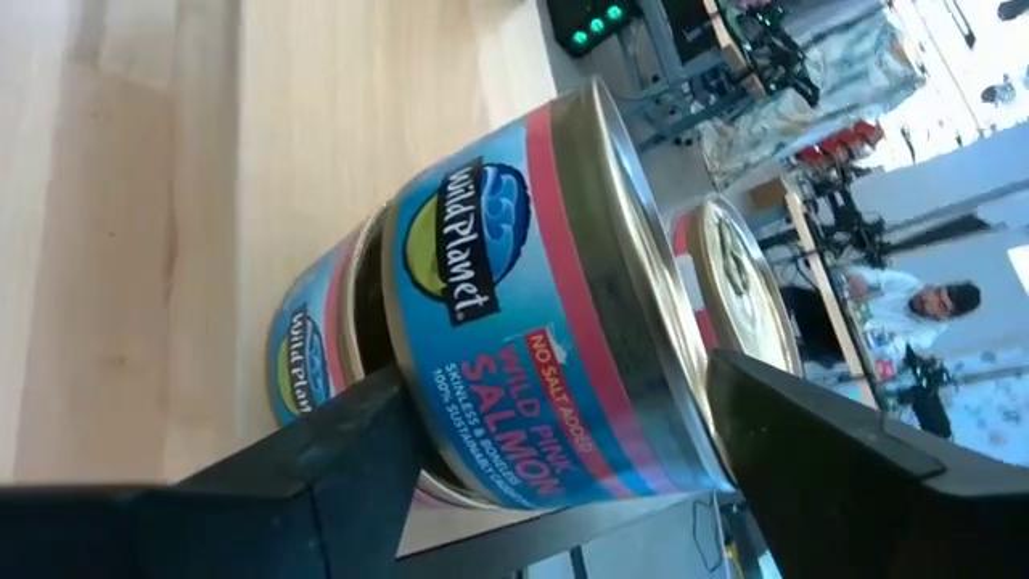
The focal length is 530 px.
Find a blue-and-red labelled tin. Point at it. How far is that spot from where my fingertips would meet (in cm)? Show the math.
Where the fingertips would meet: at (566, 378), depth ≈ 10.9 cm
Blue-and-red labelled tin: at (505, 359), depth ≈ 8.6 cm
Ahead = object depth - fingertip depth = 8.6 - 10.9 = -2.3 cm
Right of the fingertips ≈ -1.2 cm
Down from the fingertips ≈ -0.7 cm
Total distance = √(ahead² + right² + down²) = √((-2.3)² + (-1.2)² + (-0.7)²) = 2.7 cm
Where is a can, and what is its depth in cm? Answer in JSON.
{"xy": [544, 335], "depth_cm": 8.3}
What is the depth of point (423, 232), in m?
0.097
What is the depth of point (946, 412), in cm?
310.6
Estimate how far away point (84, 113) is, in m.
0.254
